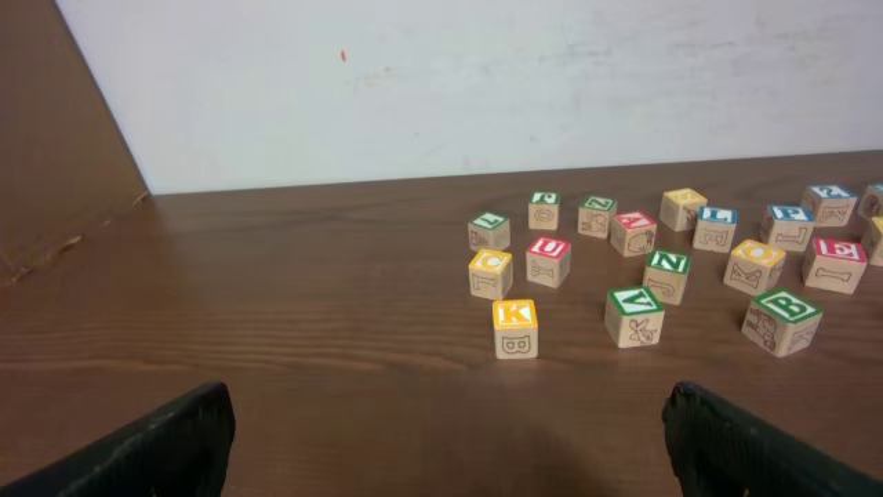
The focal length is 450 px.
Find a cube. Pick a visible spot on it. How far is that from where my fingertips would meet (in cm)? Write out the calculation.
Where the fingertips would meet: pixel (440, 407), depth: about 9.5 cm
Cube: pixel (755, 264), depth: about 33.9 cm
Ahead = object depth - fingertip depth = 33.9 - 9.5 = 24.4 cm
Right of the fingertips: about 23.7 cm
Down from the fingertips: about -2.2 cm
Total distance = sqrt(ahead^2 + right^2 + down^2) = sqrt(24.4^2 + 23.7^2 + (-2.2)^2) = 34.1 cm
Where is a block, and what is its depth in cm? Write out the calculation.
Position in the image: (782, 318)
Opposite edges: (766, 349), (795, 296)
Size in the image = sqrt((795 - 766)^2 + (349 - 296)^2) = 60 px
Actual size: about 4.1 cm
Distance from the camera = focal length * actual size / size in the image = 450 * 4.1 / 60 = 30.7 cm
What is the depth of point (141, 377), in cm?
34.4
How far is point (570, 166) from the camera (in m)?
0.60
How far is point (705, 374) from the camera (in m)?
0.29
